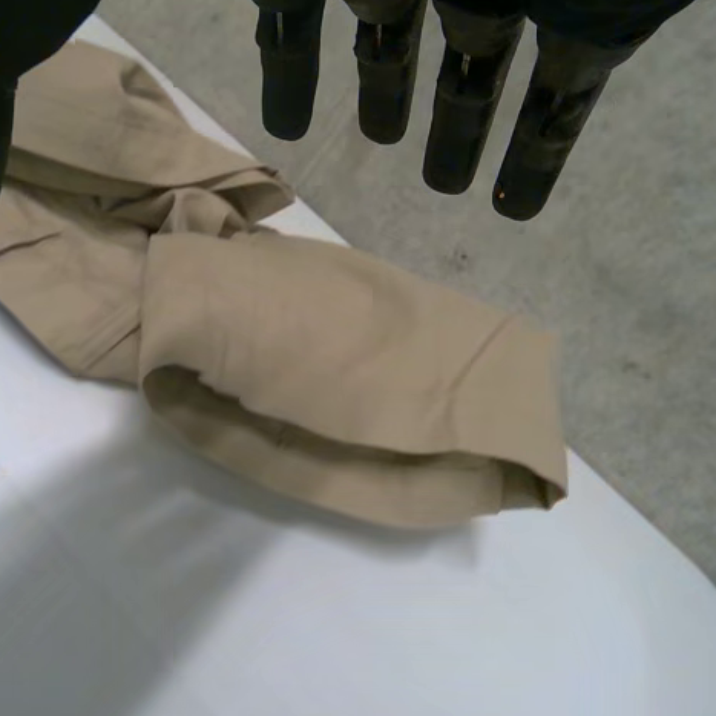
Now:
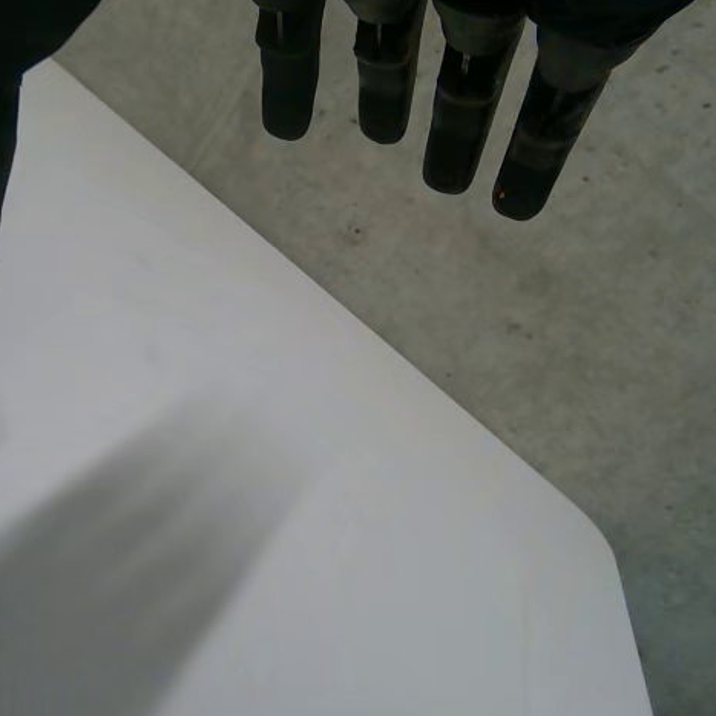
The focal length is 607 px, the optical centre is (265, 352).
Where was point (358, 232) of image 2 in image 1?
[464, 258]
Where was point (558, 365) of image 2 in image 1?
[679, 409]
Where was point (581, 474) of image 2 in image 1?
[698, 527]
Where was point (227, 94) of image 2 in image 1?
[337, 115]
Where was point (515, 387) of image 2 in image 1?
[628, 429]
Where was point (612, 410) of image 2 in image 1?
out of view
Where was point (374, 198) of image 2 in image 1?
[485, 225]
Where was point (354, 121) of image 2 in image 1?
hidden
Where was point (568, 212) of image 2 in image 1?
[700, 247]
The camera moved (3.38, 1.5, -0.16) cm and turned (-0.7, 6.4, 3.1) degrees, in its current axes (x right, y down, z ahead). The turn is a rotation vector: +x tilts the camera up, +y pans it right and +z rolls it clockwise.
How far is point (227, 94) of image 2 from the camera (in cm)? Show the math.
Match in image 1: (337, 115)
Lens distortion: small
Corrected for the turn = (337, 115) rotated by (0.7, -6.4, -3.1) degrees = (256, 106)
Disparity in x = 256 - 227 = 29 px
Pixels from centre = 256 - 265 = -9 px
Depth = (focal length * move right - pixels from centre * move ahead) / disparity = (607 * 3.38 - (-9) * (-0.16)) / 29 = (2051.66 - 1.44) / 29 = 2050.22 / 29 = 70.7 cm
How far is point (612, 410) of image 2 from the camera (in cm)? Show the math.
Match in image 1: out of view, so can't triangulate
Depth: about 64.0 cm
